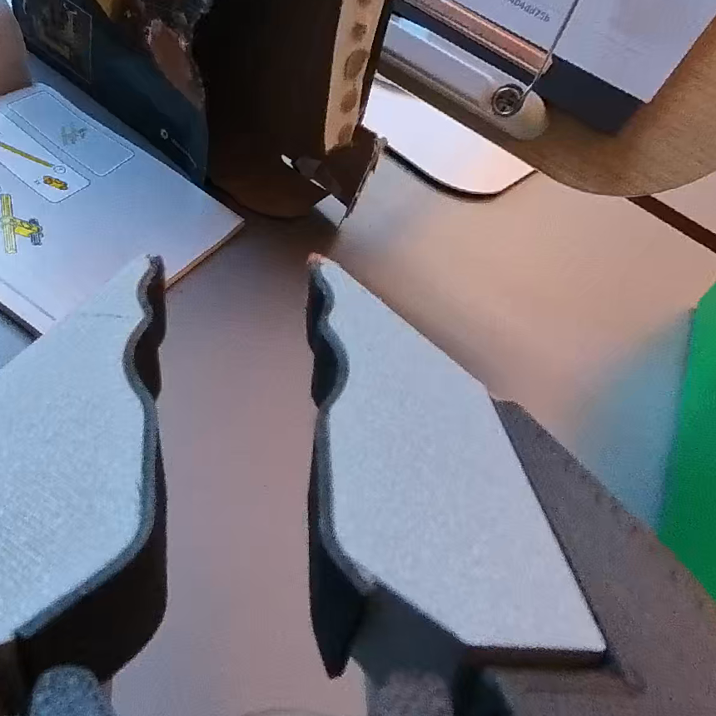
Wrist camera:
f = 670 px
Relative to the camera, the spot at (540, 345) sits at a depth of 29.2 cm.
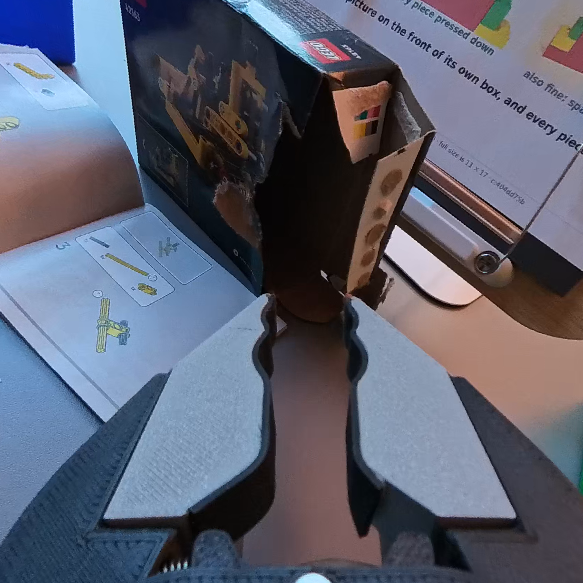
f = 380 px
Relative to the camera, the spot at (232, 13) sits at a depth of 16.2 cm.
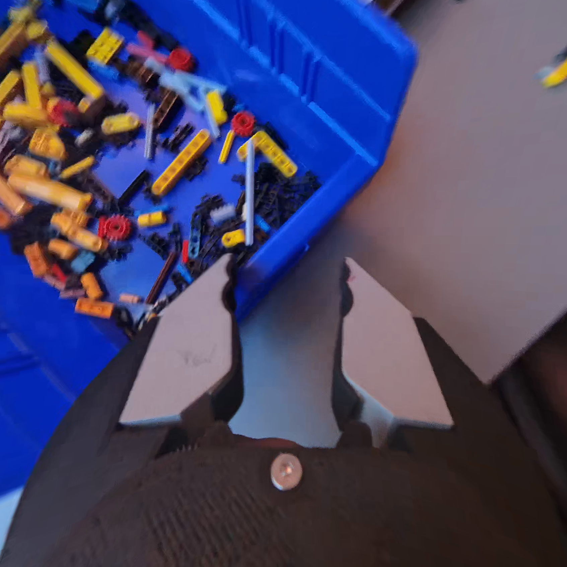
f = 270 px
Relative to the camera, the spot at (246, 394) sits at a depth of 18.8 cm.
